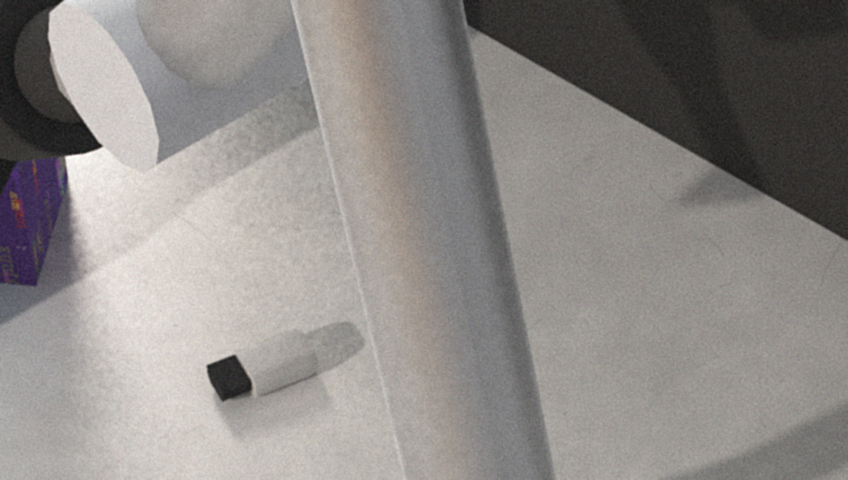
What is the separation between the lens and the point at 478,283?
1.046 m

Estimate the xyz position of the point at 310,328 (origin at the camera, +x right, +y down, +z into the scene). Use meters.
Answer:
(-0.064, 0.050, 1.633)

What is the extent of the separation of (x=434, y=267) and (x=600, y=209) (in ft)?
2.190

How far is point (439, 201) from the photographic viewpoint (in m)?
1.019

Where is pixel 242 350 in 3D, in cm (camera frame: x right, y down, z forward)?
(-10.1, 6.1, 160.0)

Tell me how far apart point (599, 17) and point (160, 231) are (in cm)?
28.9

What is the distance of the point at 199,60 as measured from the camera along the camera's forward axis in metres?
1.105

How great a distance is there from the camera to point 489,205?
103.8cm

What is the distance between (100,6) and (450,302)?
0.196m

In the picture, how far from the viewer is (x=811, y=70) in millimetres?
1609

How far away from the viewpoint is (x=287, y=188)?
5.604 feet

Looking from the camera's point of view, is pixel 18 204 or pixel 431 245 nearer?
pixel 431 245

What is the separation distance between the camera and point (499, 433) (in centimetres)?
108.3

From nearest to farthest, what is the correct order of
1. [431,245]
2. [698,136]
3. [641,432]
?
1. [431,245]
2. [641,432]
3. [698,136]

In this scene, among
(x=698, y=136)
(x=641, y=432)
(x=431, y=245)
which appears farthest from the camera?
(x=698, y=136)

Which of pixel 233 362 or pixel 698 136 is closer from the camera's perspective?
pixel 233 362

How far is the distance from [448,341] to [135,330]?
0.604 metres

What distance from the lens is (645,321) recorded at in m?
1.634

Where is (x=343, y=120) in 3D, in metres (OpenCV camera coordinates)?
(-0.028, -0.042, 1.005)

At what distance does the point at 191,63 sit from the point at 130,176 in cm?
61.3

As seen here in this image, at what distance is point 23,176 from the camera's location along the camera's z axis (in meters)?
1.600

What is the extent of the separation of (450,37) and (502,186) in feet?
2.348
